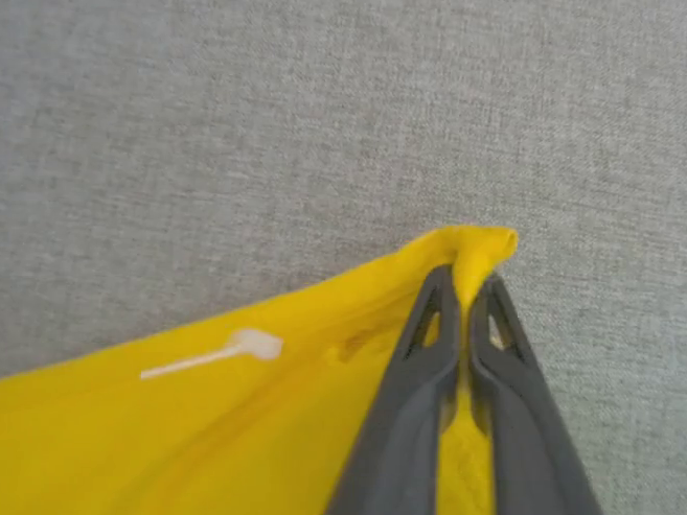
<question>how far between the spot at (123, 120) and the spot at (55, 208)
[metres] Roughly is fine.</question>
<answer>It comes to 0.03 metres.</answer>
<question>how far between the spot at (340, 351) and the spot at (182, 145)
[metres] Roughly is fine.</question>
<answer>It comes to 0.06 metres.</answer>
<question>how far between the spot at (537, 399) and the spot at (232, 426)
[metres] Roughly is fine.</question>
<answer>It comes to 0.08 metres.</answer>
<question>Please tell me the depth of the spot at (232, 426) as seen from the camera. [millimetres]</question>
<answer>122 millimetres, roughly.</answer>
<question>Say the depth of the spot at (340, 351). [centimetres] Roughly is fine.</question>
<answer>It's about 12 centimetres away.</answer>
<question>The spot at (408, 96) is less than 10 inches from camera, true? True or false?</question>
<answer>true</answer>
